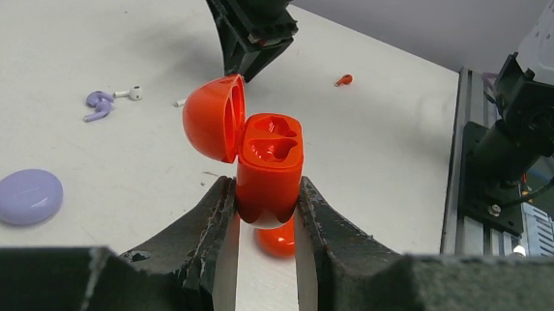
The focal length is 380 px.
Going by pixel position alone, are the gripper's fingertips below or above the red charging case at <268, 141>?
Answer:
below
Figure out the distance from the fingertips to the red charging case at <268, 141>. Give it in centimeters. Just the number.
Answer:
3.0
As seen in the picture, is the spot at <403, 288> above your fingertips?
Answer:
no
